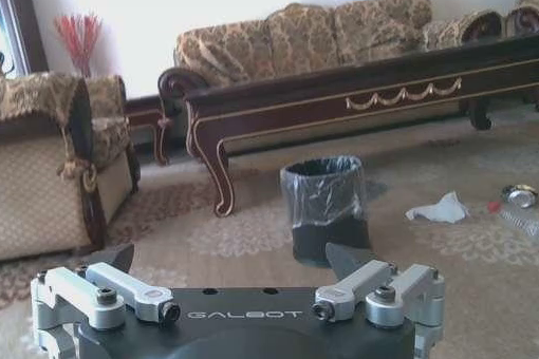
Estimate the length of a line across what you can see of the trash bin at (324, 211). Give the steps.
True size ≈ 20.2 cm
Opposite edges: (288, 217), (365, 206)
Size in the image = √((365 - 288)² + (217 - 206)²) = 78 px
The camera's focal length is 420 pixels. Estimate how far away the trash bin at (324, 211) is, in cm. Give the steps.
Distance from the camera = focal length × true size / size in the image = 420 × 20.2 / 78 = 108.8 cm
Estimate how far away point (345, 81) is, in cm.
160.4
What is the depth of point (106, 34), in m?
3.591
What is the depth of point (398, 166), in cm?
196.6
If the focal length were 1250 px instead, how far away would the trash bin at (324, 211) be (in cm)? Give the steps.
Distance from the camera = focal length × true size / size in the image = 1250 × 20.2 / 78 = 323.7 cm
